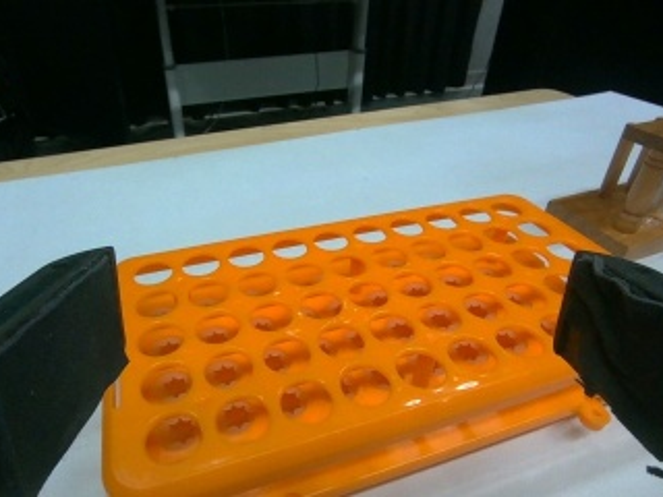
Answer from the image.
[request] Q: distance between the empty orange rack at pixel (344, 332) and the spot at (27, 398) in inches?
[reply] 5.3 in
[request] Of the empty orange rack at pixel (344, 332) and the spot at (384, 102), which is a longer way from the camera?
[reply] the spot at (384, 102)
[request] Which is nearer to us in this shot, the spot at (344, 189) or the spot at (525, 98)?
[reply] the spot at (344, 189)
[request] Would the spot at (347, 288) be more than 5 in from the camera in this shot? Yes or no?
[reply] yes
[request] When you look at this picture and think about how far things are from the camera, which would you say is nearer, the spot at (353, 65) or the spot at (635, 154)?
[reply] the spot at (635, 154)
[request] The spot at (27, 398) is less than 1 in from camera, true? Yes or no?
[reply] no
